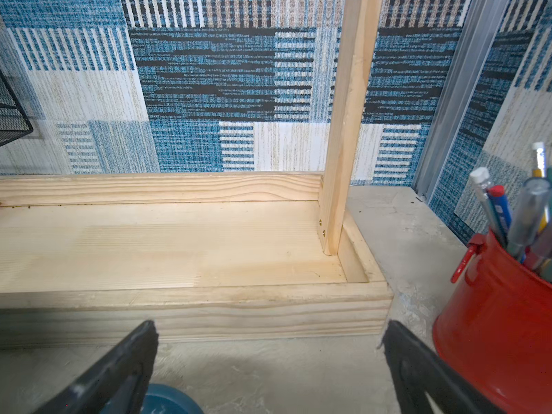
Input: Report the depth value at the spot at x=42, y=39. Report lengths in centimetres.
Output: about 40.2 cm
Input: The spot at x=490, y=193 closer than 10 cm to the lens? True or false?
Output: false
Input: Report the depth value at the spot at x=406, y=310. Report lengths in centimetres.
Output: about 25.1 cm
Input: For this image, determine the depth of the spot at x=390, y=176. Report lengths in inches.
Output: about 20.0 in
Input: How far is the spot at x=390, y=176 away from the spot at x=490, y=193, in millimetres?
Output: about 372 mm
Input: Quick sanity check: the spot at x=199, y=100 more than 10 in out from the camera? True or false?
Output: true
